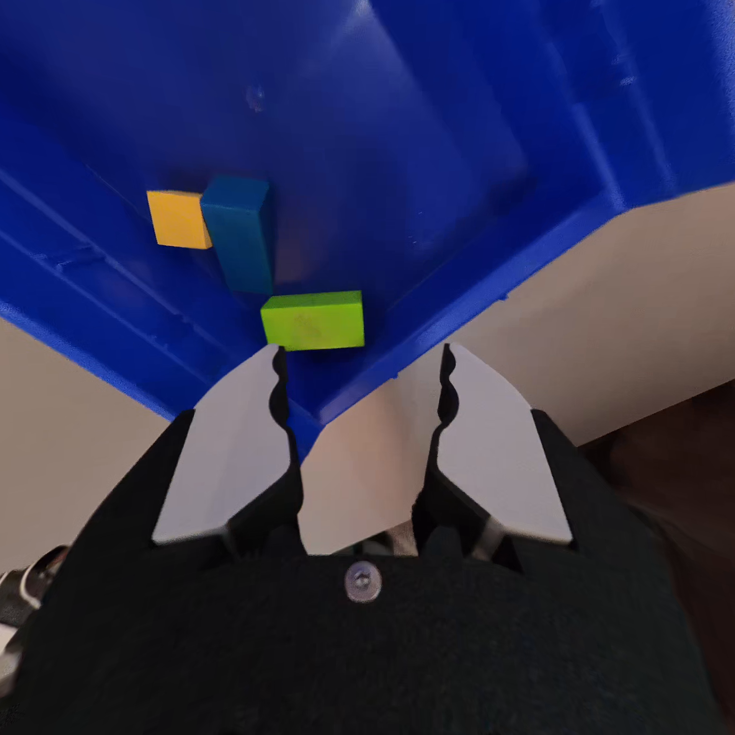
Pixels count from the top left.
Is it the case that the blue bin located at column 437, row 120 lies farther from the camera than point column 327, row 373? no
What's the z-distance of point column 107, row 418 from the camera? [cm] ~26.2 cm
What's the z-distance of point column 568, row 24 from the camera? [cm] ~10.1 cm
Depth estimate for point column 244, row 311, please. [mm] ~207 mm
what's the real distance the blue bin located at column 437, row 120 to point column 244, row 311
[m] ~0.157 m
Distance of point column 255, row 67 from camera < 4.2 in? no
